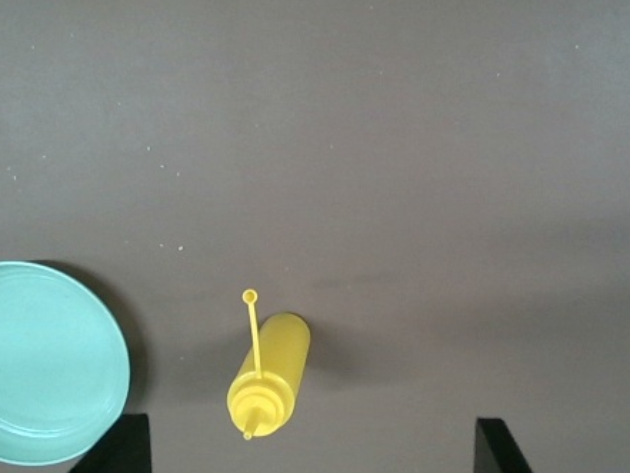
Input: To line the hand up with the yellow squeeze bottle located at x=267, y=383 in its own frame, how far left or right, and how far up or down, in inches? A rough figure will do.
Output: 2 inches left and 3 inches down
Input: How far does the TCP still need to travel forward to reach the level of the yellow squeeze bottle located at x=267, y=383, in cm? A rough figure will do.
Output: 21 centimeters
